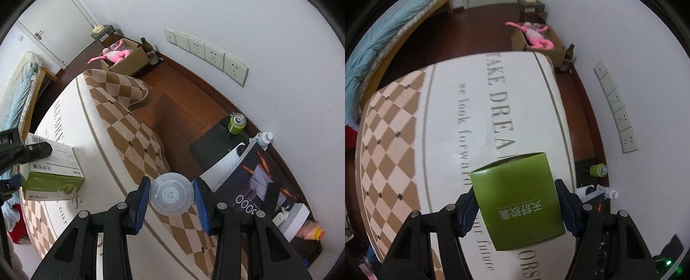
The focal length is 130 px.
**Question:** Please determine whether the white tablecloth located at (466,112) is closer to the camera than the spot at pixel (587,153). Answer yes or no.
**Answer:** Yes.

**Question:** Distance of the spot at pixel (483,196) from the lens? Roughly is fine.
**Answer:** Roughly 3 inches.

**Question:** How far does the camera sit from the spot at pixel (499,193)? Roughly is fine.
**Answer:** Roughly 4 inches.

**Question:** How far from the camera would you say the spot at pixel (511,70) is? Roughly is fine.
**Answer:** Roughly 9 inches.

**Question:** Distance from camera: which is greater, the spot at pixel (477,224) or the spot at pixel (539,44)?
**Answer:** The spot at pixel (539,44).

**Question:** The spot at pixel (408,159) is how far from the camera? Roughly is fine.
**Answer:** Roughly 7 inches.

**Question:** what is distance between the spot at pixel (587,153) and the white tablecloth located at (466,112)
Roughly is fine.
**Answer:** Roughly 25 inches.

